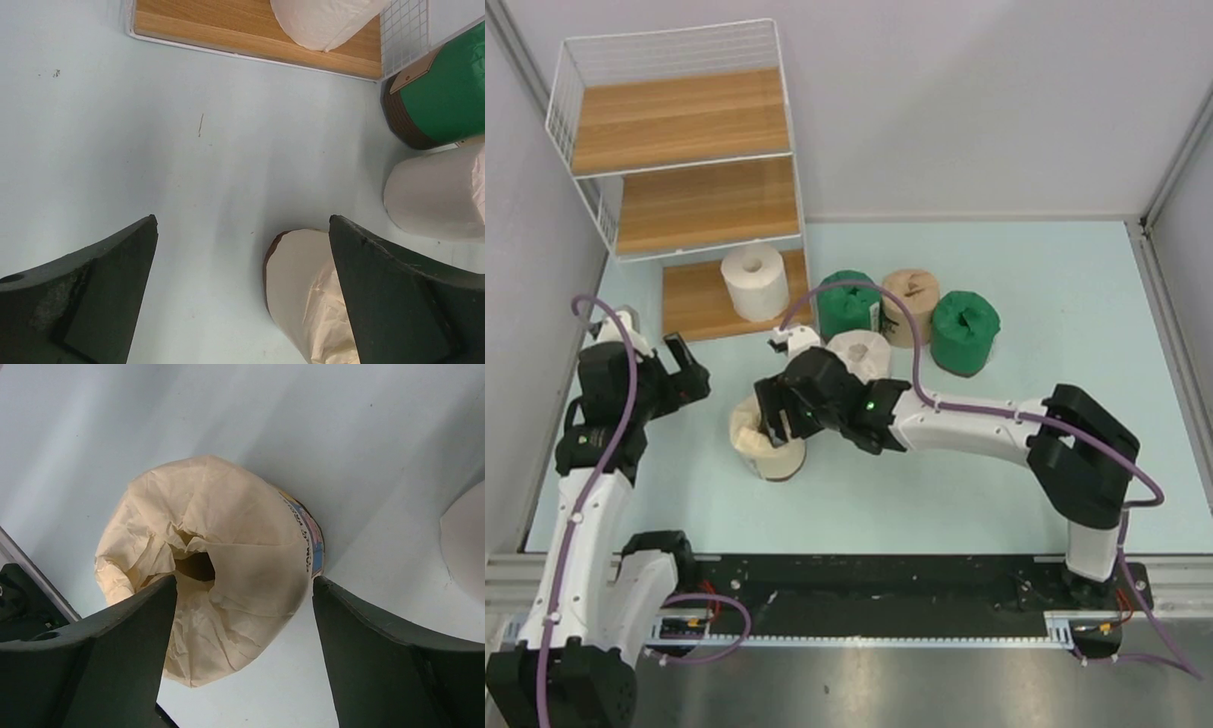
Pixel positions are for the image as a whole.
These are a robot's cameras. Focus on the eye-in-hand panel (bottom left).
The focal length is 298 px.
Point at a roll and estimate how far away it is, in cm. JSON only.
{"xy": [227, 538], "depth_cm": 13.0}
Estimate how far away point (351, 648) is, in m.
0.093
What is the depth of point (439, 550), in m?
0.208
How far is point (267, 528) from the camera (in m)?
0.125
